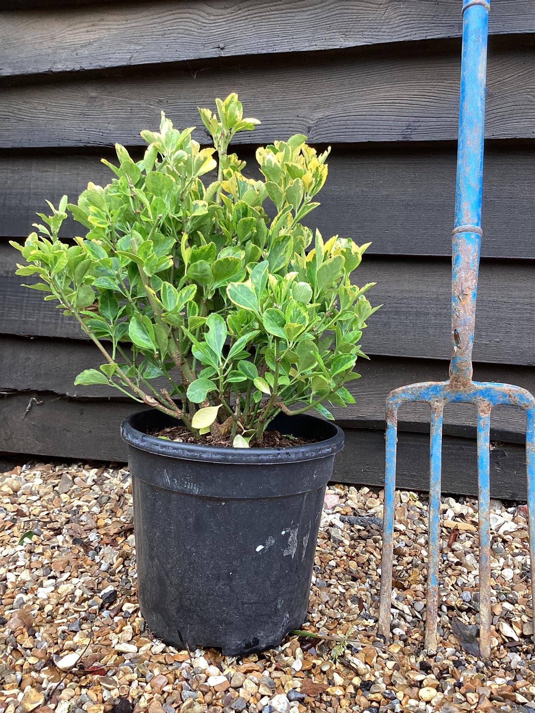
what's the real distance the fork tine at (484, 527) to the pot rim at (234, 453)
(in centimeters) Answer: Approx. 34.7 centimeters.
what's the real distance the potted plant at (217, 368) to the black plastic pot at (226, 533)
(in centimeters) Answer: Approx. 19.1 centimeters.
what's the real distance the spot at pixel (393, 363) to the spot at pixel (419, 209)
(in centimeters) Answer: Approx. 26.5 centimeters.
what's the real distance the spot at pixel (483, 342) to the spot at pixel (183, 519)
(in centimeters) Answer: Approx. 60.4 centimeters.
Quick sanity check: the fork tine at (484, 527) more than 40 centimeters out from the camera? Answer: Yes.
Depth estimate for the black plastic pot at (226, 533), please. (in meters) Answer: Approx. 0.687 meters.
